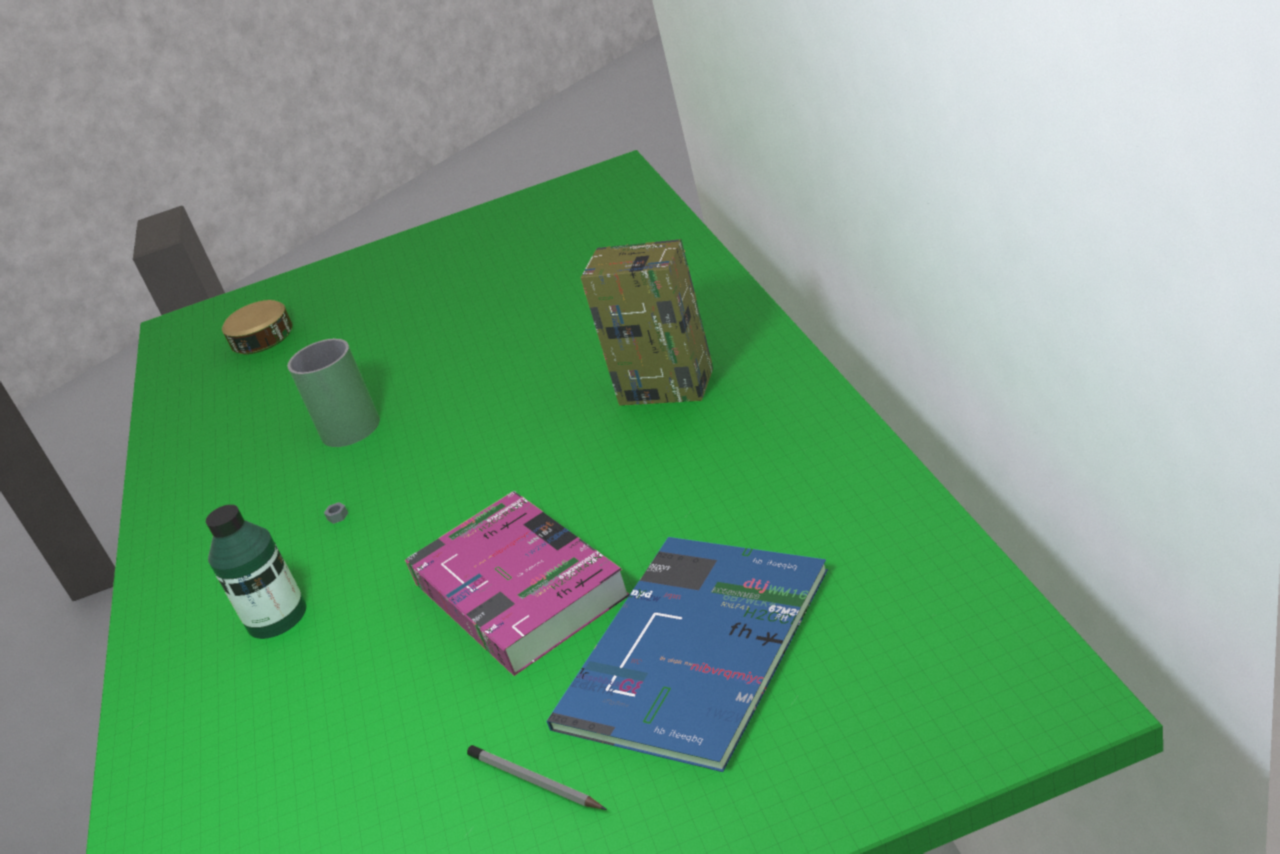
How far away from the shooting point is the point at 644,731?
95.4cm

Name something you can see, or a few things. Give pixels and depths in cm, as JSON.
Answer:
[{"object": "nut", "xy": [336, 513], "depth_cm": 129.5}, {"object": "box", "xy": [648, 322], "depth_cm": 127.8}]

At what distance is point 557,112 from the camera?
492.8 centimetres

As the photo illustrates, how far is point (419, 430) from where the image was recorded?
55.43 inches

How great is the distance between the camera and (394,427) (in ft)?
4.679

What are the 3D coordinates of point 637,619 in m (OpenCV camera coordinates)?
(-0.002, 0.158, 1.056)

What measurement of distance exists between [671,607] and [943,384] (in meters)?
0.387

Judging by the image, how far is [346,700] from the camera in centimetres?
107.9

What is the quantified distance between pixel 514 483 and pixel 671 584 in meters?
0.261

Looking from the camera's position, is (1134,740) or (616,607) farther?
(616,607)

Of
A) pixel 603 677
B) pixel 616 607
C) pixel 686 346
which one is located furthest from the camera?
pixel 686 346

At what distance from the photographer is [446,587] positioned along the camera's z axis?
112.1 cm

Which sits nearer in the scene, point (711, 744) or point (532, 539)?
point (711, 744)

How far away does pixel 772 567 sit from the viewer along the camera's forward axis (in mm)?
1069

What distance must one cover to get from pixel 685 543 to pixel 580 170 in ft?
3.049

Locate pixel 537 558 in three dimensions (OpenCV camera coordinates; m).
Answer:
(-0.090, 0.115, 1.123)

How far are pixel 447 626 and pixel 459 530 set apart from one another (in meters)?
0.099

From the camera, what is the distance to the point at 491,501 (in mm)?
1265
